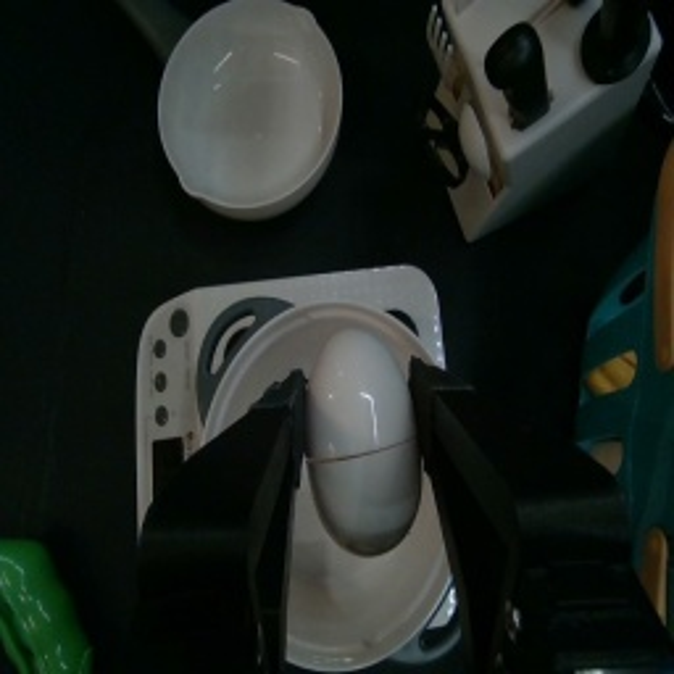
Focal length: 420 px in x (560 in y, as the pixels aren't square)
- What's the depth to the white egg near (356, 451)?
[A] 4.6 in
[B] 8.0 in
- A
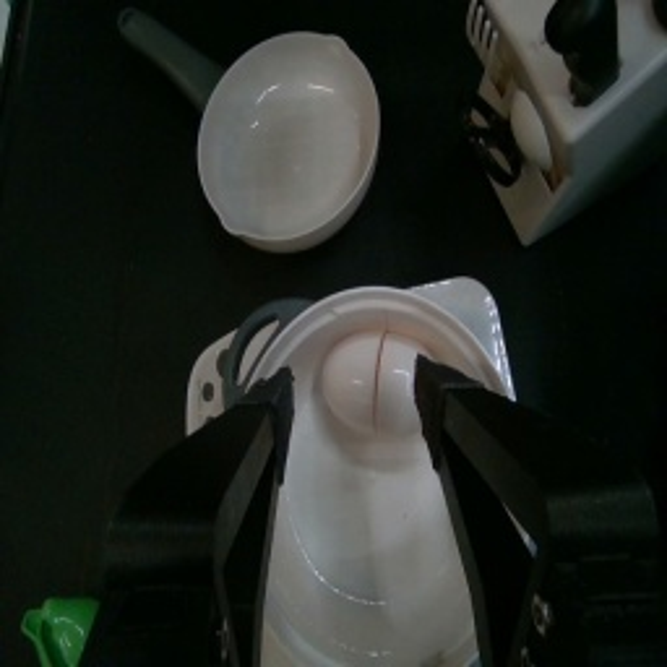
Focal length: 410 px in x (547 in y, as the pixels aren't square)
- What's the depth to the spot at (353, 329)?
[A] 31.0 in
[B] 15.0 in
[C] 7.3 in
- C
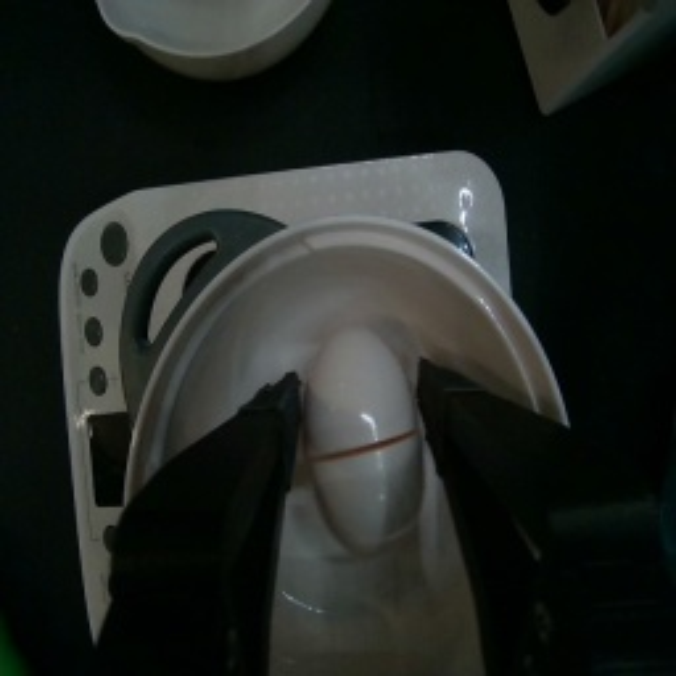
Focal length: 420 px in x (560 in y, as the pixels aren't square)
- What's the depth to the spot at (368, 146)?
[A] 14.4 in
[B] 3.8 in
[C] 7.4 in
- C
